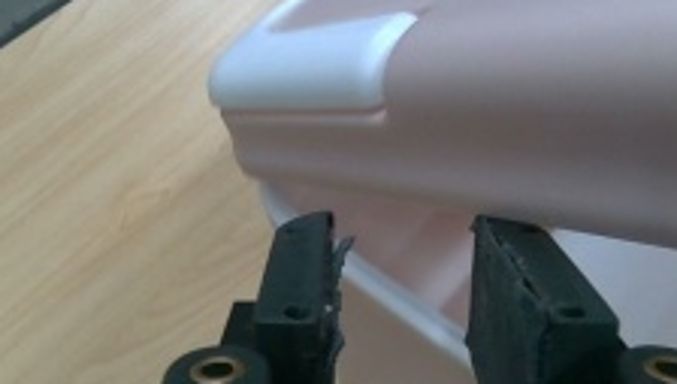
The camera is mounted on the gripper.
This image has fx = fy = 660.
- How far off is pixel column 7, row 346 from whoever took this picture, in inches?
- 11.9 inches
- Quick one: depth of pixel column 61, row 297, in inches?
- 12.5 inches
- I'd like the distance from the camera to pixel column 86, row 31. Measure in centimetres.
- 44.2 centimetres
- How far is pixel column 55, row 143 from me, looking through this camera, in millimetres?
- 382 millimetres
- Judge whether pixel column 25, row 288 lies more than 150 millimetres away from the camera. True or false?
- true
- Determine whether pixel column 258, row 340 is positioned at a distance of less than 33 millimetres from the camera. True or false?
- false
